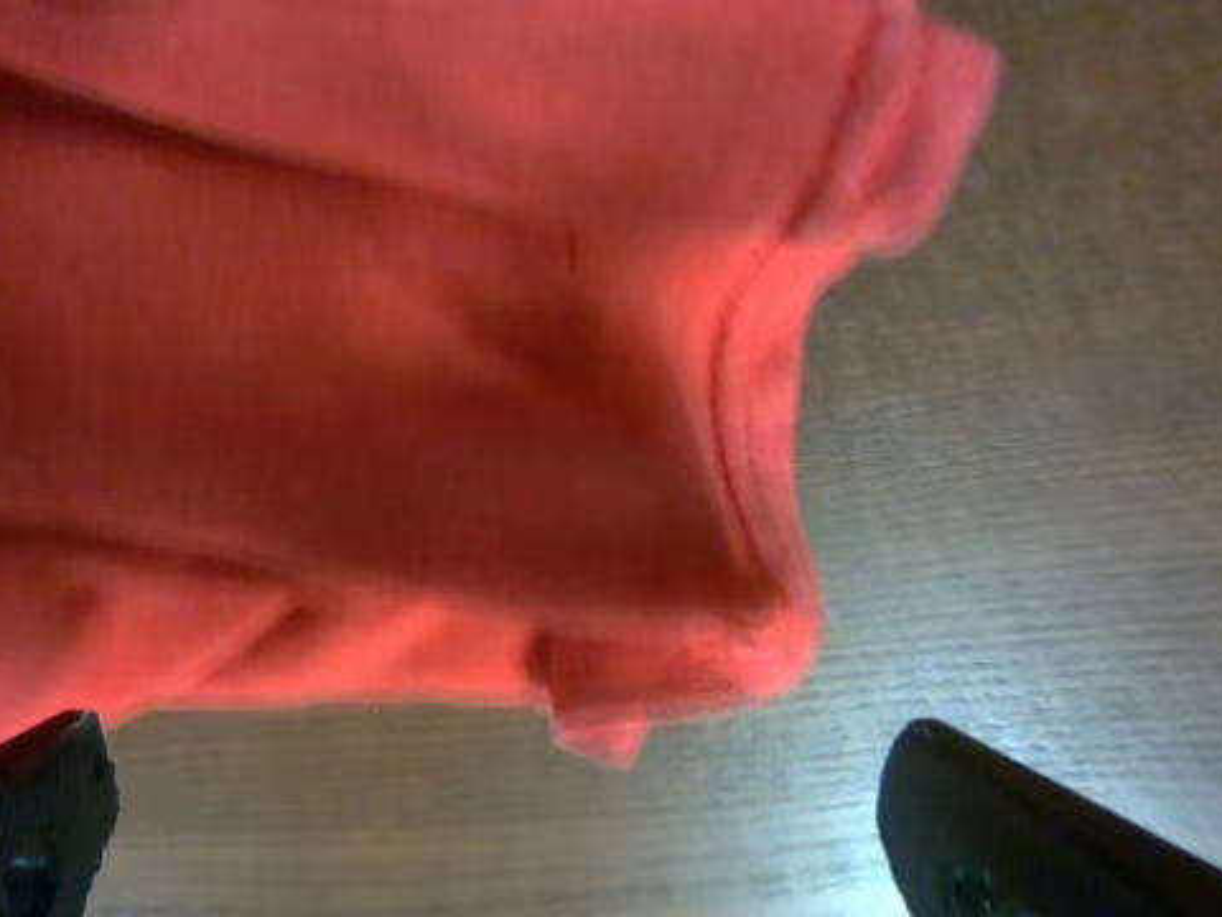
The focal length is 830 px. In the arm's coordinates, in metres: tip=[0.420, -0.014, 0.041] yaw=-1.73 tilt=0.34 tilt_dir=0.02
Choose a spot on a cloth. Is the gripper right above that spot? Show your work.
Cloth: at (245, 319)
Going straight down, the gripper lands at: (514, 634)
Gap right in the image ~ -0.045 m
Gap up in the image ~ 0.054 m
Image right, in the arm's axes = (cos(yaw), sin(yaw)) = (cos(-1.73), sin(-1.73)) = (-0.159, -0.987)
Image up, in the arm's axes = (-sin(yaw), cos(yaw)) = (0.987, -0.159)
Move = gap right * image right + gap up * image up = -0.045 * (-0.159, -0.987) + 0.054 * (0.987, -0.159) = (0.060, 0.036) m
Goal = tip + move = (0.420, -0.014) + (0.060, 0.036) = (0.480, 0.022) m
Distance to move = sqrt(0.060**2 + 0.036**2) = 0.070 m
Lined up (within 0.02 m)? 0.070 >= 0.02, so no
